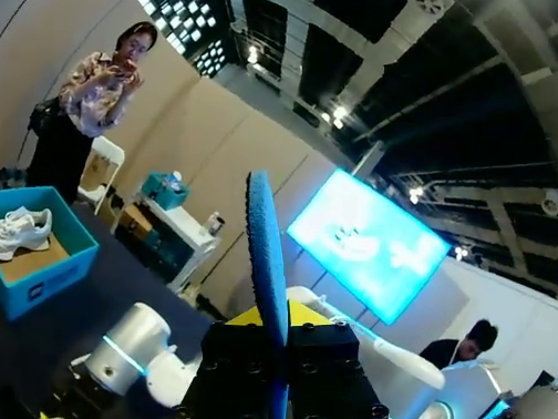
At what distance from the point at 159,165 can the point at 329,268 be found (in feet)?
6.56

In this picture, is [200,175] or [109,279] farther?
[200,175]

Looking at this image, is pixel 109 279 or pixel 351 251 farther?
pixel 351 251

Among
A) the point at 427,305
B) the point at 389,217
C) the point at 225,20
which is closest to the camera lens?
the point at 389,217

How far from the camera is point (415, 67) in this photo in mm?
3537

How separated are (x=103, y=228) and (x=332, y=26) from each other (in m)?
5.50

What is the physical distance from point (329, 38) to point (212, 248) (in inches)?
204.29

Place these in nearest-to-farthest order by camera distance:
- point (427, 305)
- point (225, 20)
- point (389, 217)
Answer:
point (389, 217) → point (427, 305) → point (225, 20)

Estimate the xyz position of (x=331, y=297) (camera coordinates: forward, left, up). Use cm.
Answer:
(196.5, -47.1, -79.0)

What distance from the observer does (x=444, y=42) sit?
102.55 inches

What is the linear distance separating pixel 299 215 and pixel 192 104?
5.689 feet

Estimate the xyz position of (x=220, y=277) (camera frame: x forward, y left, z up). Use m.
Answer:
(2.120, 0.554, -0.647)

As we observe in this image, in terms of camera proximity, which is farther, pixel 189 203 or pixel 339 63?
pixel 339 63

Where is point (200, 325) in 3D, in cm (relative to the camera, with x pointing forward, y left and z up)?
(83.2, 31.8, -46.9)

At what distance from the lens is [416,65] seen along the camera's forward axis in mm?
3497

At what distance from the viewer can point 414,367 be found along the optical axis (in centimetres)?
21.5

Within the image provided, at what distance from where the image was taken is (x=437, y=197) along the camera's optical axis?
249.04 inches

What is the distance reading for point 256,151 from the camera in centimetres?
219.3

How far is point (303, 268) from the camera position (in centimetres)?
201.1

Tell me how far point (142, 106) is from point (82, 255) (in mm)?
2192

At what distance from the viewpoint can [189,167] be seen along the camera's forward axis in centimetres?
225.7

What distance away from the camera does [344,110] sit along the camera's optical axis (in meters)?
6.32

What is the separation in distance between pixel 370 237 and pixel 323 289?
756 mm
